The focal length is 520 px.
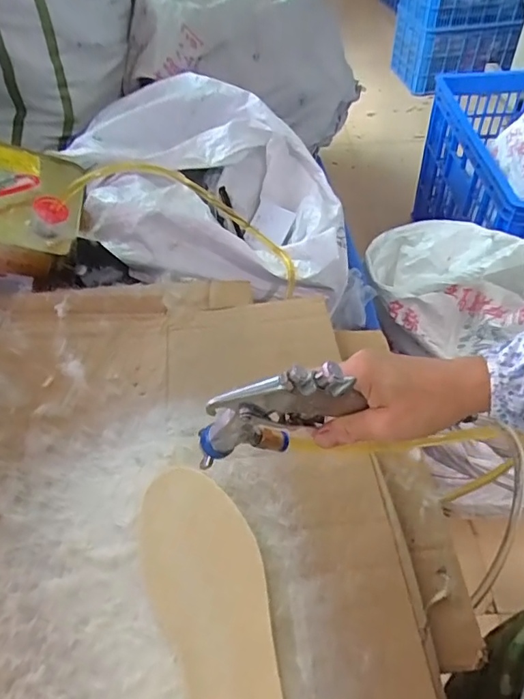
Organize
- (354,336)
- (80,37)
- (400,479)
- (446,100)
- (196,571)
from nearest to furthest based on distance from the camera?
(196,571), (400,479), (354,336), (80,37), (446,100)

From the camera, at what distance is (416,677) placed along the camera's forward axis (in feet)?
1.269

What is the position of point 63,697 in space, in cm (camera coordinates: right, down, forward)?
(-14.4, 25.4, 38.2)

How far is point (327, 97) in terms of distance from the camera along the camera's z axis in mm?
1245

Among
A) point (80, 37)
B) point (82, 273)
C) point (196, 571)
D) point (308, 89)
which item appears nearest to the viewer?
point (196, 571)

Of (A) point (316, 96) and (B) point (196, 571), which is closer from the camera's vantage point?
(B) point (196, 571)

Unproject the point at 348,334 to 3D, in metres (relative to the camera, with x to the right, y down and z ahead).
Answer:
(0.106, -0.018, 0.637)

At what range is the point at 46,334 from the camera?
1.950ft

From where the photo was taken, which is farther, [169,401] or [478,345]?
[478,345]

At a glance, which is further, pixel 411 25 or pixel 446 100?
pixel 411 25

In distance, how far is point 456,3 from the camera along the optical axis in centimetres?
224.6

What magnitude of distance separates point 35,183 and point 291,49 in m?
0.689

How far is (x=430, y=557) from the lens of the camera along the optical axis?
47.1 centimetres

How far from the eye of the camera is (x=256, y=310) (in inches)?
24.96

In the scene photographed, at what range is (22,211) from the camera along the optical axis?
740 millimetres

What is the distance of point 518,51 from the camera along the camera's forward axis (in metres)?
2.046

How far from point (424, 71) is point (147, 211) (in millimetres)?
2281

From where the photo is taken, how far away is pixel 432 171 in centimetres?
171.5

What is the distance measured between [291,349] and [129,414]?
19.5 cm

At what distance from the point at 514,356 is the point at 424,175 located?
1.585 metres

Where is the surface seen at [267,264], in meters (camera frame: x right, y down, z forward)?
(0.008, -0.125, 0.774)

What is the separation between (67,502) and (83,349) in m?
0.180

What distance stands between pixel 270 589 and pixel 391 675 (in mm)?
107
